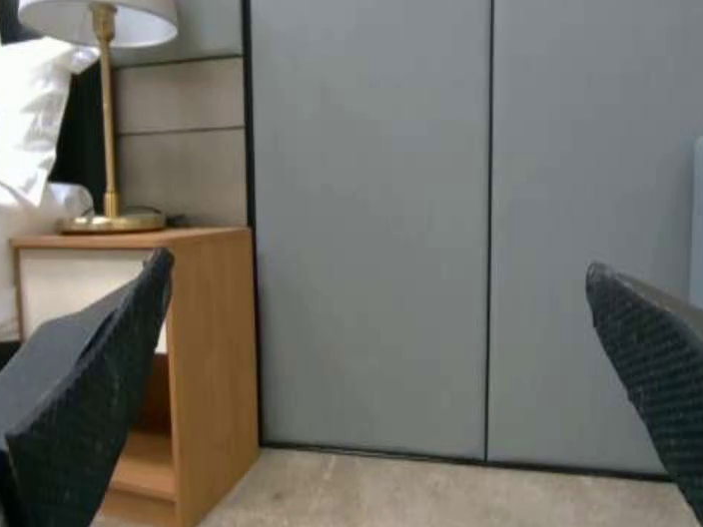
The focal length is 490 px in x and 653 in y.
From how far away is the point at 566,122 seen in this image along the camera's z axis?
1028mm

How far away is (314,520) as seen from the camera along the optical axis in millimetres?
946

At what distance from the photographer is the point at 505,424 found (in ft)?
3.67

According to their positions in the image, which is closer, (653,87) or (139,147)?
(653,87)

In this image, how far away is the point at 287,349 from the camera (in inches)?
47.39

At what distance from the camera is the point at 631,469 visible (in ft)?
3.51

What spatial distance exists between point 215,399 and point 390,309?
423mm

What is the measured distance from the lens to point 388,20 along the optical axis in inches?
42.48

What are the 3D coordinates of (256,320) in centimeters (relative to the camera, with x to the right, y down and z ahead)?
(-23.9, 10.9, 121.3)

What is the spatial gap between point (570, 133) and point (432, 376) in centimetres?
49.9

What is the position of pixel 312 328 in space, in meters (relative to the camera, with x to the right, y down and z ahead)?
(-0.097, 0.121, 1.186)

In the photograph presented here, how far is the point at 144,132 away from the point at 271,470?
70.7 cm

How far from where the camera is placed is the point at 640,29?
98.9 centimetres

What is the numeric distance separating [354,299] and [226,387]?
0.33m

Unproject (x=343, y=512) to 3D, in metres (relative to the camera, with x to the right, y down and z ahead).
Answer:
(-0.018, 0.381, 0.974)

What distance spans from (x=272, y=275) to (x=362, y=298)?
229mm

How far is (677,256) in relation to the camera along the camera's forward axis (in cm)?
100.7

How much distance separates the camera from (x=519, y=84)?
103.9 cm

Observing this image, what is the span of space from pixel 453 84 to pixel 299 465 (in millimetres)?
746
